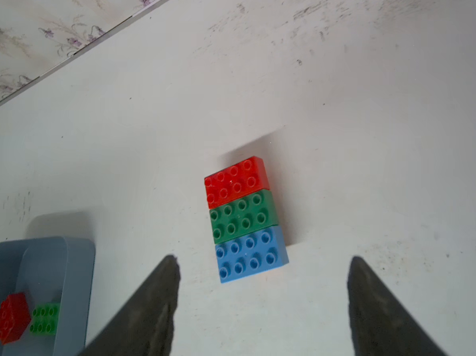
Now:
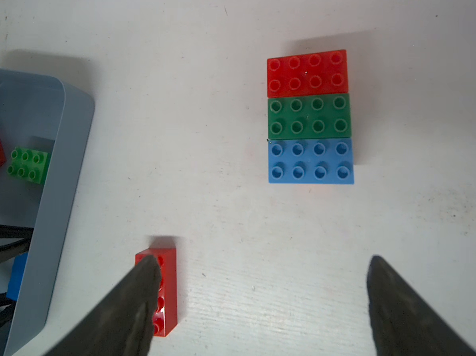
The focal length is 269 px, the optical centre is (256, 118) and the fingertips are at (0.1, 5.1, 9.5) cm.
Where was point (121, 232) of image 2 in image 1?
out of view
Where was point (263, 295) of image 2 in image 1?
out of view
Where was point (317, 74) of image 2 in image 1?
[237, 181]
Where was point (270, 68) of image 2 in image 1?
[206, 185]
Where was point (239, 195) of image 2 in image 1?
[213, 299]
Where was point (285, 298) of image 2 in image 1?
out of view
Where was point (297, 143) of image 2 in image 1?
[233, 242]
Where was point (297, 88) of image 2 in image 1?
[226, 196]
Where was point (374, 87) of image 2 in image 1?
[294, 172]
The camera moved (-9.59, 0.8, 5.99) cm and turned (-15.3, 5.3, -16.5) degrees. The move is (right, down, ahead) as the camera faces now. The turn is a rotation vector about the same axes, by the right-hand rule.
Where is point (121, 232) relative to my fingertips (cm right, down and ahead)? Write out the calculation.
In image 1: out of view, so can't triangulate
Depth by eye: about 27.7 cm
Right of the camera: about -13.9 cm
Down from the camera: about 11.1 cm
From the fingertips = (right, down, depth) - fingertips = (-13.9, 11.1, 27.7) - (0.1, 5.1, 9.5) = (-14.0, 6.0, 18.2) cm
Would the fingertips close on that exact spot? no
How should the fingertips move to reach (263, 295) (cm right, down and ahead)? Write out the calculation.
In image 1: out of view, so can't triangulate
Depth by eye: about 23.3 cm
Right of the camera: about 0.7 cm
Down from the camera: about 14.4 cm
From the fingertips = (right, down, depth) - fingertips = (0.7, 14.4, 23.3) - (0.1, 5.1, 9.5) = (0.6, 9.3, 13.8) cm
Would the fingertips close on that exact spot? no
